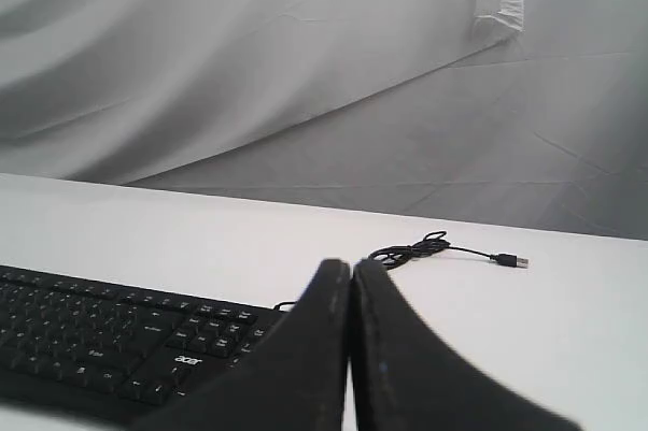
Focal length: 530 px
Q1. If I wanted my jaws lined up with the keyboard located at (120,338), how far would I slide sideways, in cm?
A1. left by 18.3

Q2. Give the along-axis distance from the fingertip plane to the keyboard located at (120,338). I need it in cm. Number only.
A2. 26.7

